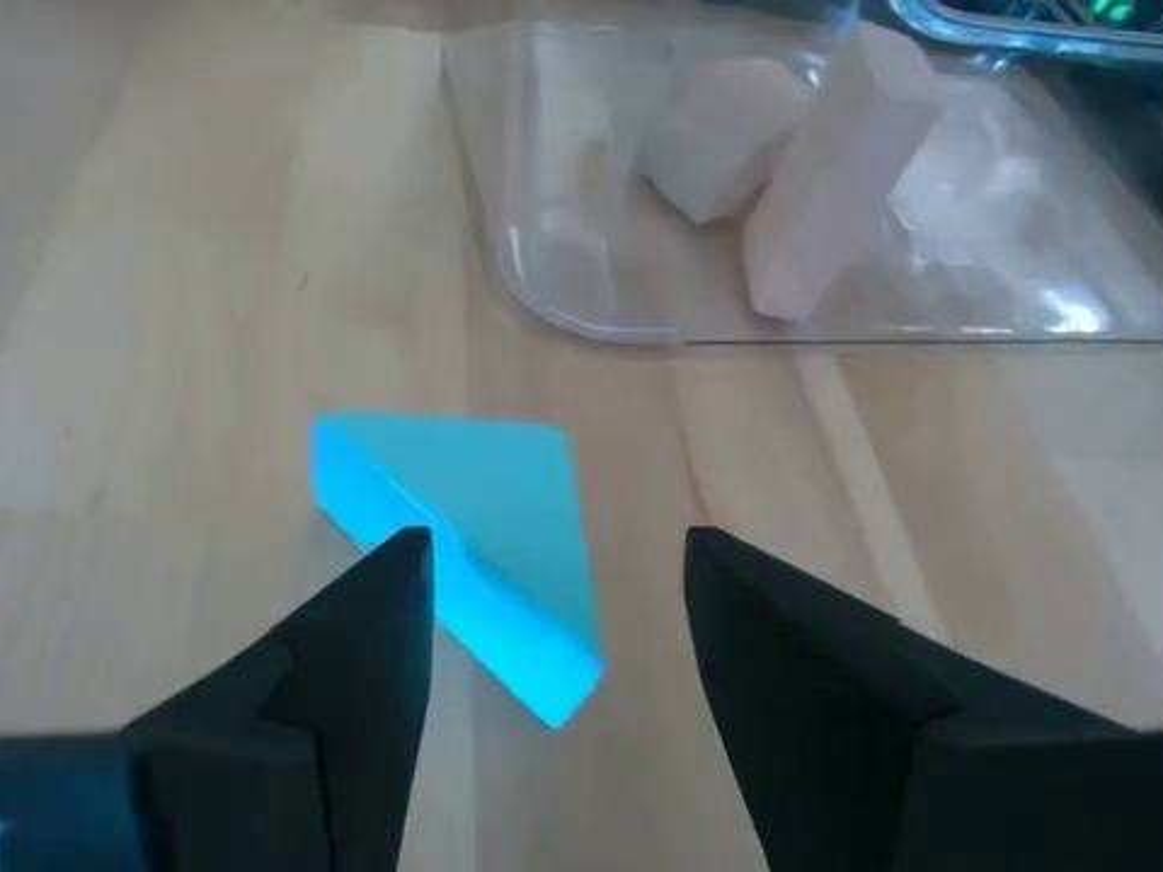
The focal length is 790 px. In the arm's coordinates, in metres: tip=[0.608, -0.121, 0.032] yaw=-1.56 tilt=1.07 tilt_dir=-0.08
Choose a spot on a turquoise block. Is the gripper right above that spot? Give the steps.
Turquoise block: at (471, 480)
Spot straight below the gripper: (564, 596)
Error right in the picture ≈ -0.014 m
Error up in the picture ≈ 0.020 m
Picture right, in the arm's axes = (cos(yaw), sin(yaw)) = (cos(-1.56), sin(-1.56)) = (0.011, -1.000)
Picture up, in the arm's axes = (-sin(yaw), cos(yaw)) = (1.000, 0.011)
Move = error right × picture right + error up × picture up = -0.014 × (0.011, -1.000) + 0.020 × (1.000, 0.011) = (0.020, 0.014) m
Goal = tip + move = (0.608, -0.121) + (0.020, 0.014) = (0.628, -0.107) m
Length of the move = √(0.020² + 0.014²) = 0.024 m
Lined up (within 0.02 m)? 0.024 ≥ 0.02, so no
